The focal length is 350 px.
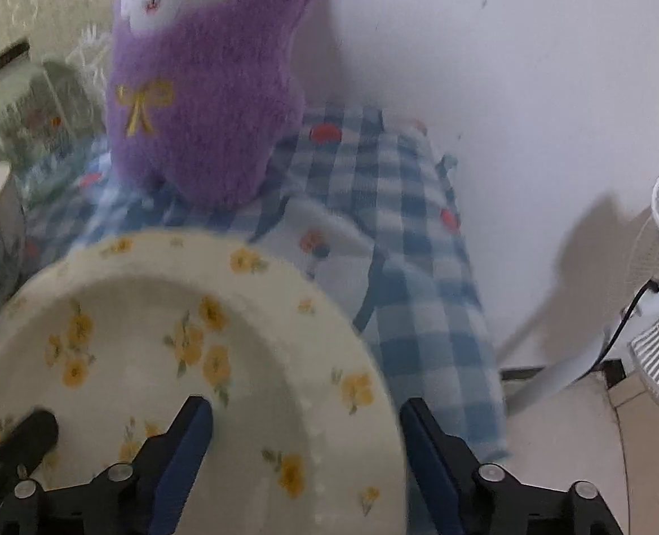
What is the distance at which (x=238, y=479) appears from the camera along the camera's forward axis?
0.319 feet

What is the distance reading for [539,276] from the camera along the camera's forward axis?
0.46 m

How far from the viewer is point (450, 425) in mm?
111

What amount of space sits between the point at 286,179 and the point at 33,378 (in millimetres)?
176

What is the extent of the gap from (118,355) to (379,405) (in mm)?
111

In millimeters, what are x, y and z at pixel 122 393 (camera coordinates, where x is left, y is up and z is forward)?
(86, -50, 119)

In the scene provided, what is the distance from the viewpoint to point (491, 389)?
0.396 ft

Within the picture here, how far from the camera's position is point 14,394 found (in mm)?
102

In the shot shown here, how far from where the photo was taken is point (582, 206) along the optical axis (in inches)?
13.84

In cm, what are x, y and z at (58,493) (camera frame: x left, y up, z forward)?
(6.7, -5.4, 5.2)

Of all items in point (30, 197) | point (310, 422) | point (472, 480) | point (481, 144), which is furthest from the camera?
point (481, 144)

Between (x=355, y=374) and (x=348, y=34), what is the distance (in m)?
0.25

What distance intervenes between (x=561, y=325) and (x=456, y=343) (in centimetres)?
63.0

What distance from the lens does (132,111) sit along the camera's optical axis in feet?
0.50

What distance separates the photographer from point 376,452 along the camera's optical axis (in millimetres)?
84

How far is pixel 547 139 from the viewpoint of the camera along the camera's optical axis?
0.29 metres

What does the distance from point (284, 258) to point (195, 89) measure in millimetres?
96

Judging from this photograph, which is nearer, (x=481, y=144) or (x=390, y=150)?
(x=390, y=150)

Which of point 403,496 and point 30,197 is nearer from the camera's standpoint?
point 403,496

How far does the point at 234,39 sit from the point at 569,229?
0.44m

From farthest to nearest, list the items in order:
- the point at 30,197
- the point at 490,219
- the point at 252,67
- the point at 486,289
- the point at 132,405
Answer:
1. the point at 486,289
2. the point at 490,219
3. the point at 30,197
4. the point at 252,67
5. the point at 132,405

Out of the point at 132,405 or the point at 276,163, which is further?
the point at 276,163

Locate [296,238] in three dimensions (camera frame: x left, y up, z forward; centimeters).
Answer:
(1.6, 1.5, 17.3)
